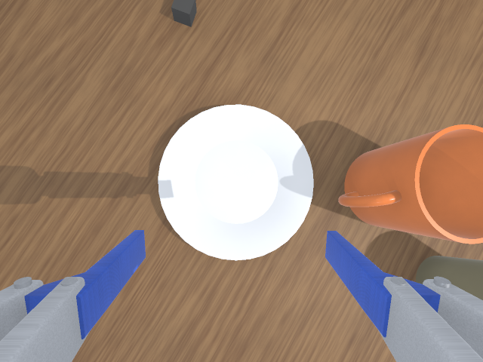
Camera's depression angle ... 83°
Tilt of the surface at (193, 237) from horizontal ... 21°
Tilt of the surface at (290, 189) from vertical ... 67°
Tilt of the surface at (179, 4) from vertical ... 90°
